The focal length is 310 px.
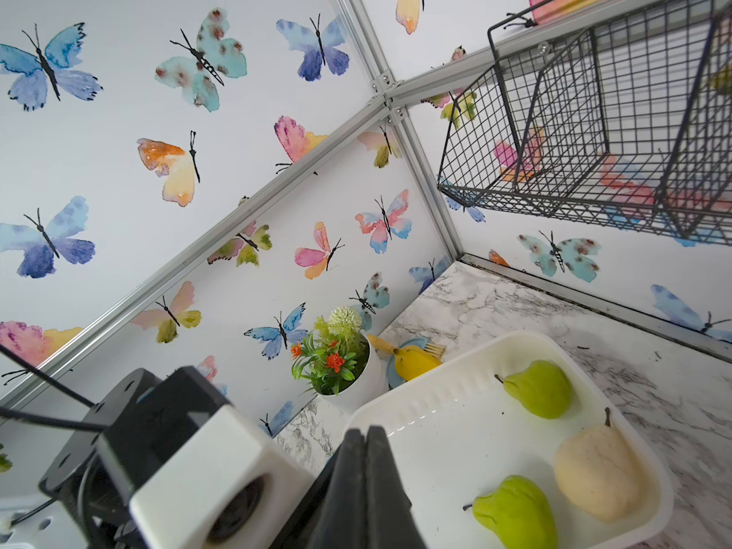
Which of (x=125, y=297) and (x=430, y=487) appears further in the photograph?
(x=125, y=297)

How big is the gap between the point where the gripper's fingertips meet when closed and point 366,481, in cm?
2.2

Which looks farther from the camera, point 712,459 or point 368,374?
point 368,374

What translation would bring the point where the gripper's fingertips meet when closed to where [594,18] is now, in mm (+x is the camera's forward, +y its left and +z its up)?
(194, -213, 271)

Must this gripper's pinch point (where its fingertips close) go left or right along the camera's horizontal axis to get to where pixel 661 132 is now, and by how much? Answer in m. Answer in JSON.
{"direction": "right", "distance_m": 0.300}

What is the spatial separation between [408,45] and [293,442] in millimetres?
729

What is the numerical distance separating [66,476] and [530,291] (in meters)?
0.654

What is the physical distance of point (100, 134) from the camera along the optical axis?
0.466 metres

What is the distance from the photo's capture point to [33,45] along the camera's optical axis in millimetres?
410

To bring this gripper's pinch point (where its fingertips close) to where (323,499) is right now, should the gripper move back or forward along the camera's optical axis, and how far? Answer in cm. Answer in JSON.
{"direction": "back", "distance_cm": 2.8}

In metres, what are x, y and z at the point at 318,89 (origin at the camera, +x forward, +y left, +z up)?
(0.581, 0.091, 0.329)

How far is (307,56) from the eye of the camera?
557mm

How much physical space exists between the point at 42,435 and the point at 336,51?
82.2cm

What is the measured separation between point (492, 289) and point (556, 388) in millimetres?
265

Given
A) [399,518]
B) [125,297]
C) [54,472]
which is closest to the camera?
[399,518]

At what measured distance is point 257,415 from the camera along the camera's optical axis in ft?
2.313

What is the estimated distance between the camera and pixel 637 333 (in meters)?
0.462

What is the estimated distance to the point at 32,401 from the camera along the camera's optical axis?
489 mm

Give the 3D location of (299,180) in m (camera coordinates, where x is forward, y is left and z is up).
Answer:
(0.567, 0.123, 0.164)

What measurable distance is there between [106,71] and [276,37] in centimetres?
26.8

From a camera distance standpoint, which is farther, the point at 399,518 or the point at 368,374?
the point at 368,374

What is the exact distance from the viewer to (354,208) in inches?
26.92

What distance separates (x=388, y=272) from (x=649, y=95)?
0.536 meters

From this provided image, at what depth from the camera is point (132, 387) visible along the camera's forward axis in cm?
15.3

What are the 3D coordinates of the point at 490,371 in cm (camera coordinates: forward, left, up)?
(50.0, -19.9, -14.5)

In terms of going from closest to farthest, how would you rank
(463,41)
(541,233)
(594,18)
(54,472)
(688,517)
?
1. (54,472)
2. (594,18)
3. (688,517)
4. (463,41)
5. (541,233)

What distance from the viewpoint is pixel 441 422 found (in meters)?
0.502
